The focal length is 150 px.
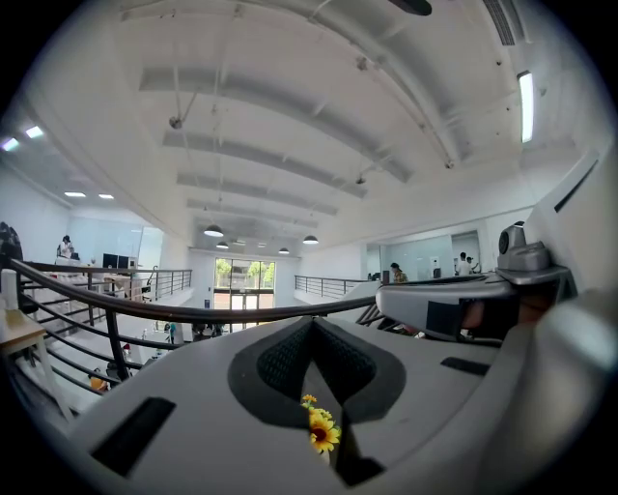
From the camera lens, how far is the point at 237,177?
305.8 cm

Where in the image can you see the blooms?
[322, 431]

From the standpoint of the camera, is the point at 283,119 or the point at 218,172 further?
the point at 218,172

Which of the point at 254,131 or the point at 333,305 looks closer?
the point at 333,305

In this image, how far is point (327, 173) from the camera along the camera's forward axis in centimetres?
297.9

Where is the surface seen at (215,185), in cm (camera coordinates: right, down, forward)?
(-237.7, -152.9, 314.8)

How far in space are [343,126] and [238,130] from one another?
1.757 meters

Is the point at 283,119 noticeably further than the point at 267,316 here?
Yes

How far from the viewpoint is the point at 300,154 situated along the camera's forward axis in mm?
2523

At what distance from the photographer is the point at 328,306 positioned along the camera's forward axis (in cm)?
99.9

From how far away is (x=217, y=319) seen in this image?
639mm

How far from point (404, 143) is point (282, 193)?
116.50 inches

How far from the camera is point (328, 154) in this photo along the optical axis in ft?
8.121

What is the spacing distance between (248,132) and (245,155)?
18.28 inches

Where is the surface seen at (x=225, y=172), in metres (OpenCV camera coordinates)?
(-1.951, -1.688, 2.879)

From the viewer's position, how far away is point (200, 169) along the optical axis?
2.667m

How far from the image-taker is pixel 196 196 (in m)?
3.445

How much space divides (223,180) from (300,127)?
7.640 ft
